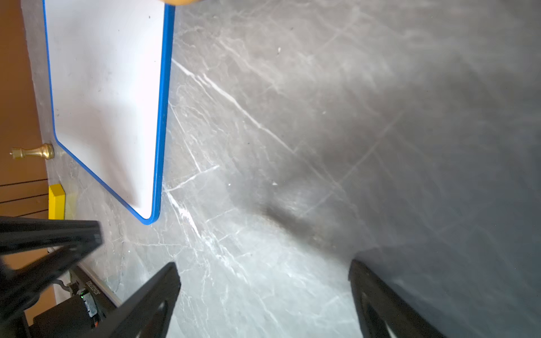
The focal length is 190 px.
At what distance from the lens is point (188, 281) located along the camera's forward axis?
17.8 cm

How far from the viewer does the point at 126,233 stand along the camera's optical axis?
0.773 feet

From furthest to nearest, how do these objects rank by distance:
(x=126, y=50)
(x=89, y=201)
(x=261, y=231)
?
(x=89, y=201) → (x=126, y=50) → (x=261, y=231)

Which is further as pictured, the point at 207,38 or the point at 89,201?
the point at 89,201

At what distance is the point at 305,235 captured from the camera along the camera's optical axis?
0.360ft

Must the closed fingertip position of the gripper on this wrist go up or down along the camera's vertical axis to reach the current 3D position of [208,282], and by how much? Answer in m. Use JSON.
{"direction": "down", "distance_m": 0.043}

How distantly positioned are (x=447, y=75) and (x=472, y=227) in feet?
0.180

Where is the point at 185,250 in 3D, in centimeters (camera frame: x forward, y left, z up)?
(17.4, 7.3, -7.2)

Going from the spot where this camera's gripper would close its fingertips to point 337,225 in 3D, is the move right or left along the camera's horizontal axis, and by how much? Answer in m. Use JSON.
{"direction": "right", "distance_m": 0.037}

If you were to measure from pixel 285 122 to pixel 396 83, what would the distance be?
5.2cm

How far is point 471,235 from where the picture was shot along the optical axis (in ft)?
0.241

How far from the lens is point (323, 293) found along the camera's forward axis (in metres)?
0.108

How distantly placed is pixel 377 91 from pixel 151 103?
0.578 feet

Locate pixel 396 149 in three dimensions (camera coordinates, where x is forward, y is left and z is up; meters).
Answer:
(0.082, -0.057, 0.006)

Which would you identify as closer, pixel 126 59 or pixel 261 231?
pixel 261 231

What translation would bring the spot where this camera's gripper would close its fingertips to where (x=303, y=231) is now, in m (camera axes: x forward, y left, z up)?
(0.015, -0.021, 0.015)

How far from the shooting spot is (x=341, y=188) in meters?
0.096

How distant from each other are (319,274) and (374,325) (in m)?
0.032

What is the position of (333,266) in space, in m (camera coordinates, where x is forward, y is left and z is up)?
(0.103, -0.037, -0.051)

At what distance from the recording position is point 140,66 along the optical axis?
0.573 ft

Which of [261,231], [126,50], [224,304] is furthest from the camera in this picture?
[126,50]

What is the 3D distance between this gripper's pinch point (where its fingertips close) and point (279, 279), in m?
0.034

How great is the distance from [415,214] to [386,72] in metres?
0.058

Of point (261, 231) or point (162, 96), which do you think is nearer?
point (261, 231)

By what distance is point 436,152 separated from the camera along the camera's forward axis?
0.248 feet

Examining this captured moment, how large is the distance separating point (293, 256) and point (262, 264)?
0.025m

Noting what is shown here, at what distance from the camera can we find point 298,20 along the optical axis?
0.097 m
